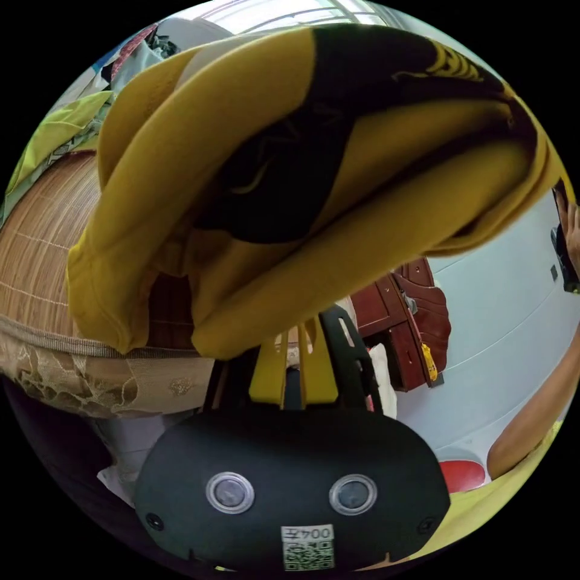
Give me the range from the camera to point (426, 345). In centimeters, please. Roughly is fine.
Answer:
93
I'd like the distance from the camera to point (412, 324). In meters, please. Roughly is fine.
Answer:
0.93
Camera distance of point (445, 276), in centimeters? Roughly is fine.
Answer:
101
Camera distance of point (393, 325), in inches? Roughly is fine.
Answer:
38
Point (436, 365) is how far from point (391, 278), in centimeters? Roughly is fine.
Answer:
75
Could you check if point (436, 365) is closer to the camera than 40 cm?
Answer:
No
